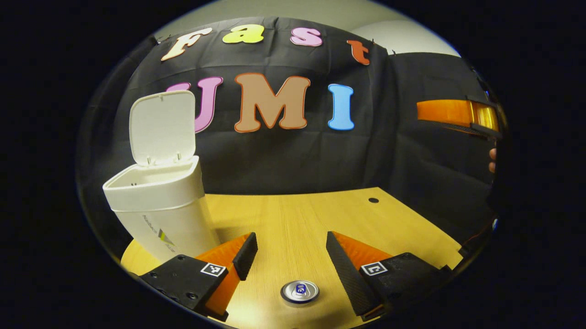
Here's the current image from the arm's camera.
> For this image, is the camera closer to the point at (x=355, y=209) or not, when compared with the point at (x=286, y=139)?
Yes.
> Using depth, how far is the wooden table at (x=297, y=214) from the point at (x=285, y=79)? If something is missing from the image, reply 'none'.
0.644 meters.
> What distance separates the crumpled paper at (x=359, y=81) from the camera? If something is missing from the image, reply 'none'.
none
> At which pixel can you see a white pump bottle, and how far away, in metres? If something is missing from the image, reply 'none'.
none
